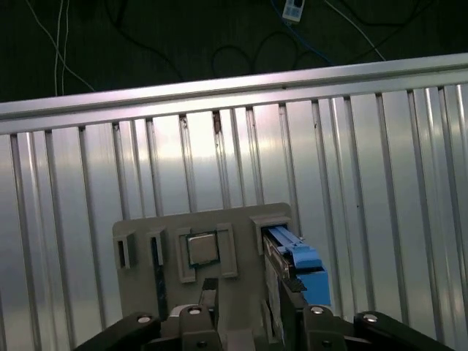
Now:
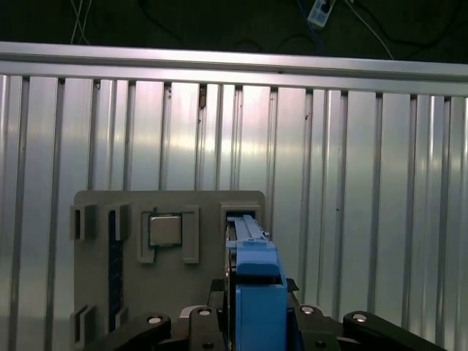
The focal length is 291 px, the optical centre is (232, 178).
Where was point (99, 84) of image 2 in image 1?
[118, 125]
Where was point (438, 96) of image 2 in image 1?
[432, 88]
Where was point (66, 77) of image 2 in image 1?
[86, 125]
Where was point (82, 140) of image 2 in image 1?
[110, 178]
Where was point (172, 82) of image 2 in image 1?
[187, 113]
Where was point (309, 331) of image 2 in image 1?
on the gripper
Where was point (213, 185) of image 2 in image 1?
[241, 201]
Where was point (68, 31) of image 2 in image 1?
[50, 64]
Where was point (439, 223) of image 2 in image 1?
[450, 203]
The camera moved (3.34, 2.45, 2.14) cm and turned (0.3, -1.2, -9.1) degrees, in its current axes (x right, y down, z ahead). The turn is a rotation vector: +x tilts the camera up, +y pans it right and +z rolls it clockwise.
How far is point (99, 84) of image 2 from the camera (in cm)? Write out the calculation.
In image 1: (118, 125)
Lens distortion: small
Without the rotation = (118, 125) rotated by (-0.3, 1.2, 9.1) degrees = (135, 110)
Disparity in x = 135 - 99 = 36 px
Pixels from centre = 135 - 232 = -97 px
Depth = (focal length * move right - pixels from centre * move ahead) / disparity = (291 * 3.34 - (-97) * 2.14) / 36 = (971.94 - (-207.58)) / 36 = 1179.52 / 36 = 32.8 cm
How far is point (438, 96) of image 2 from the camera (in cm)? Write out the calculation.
In image 1: (432, 88)
Lens distortion: small
Without the rotation = (432, 88) rotated by (-0.3, 1.2, 9.1) degrees = (453, 122)
Disparity in y = 122 - 96 = 26 px
Pixels from centre = 122 - 178 = -56 px
Depth = (focal length * move down - pixels from centre * move ahead) / disparity = (291 * 2.45 - (-56) * 2.14) / 26 = (712.95 - (-119.84)) / 26 = 832.79 / 26 = 32.0 cm
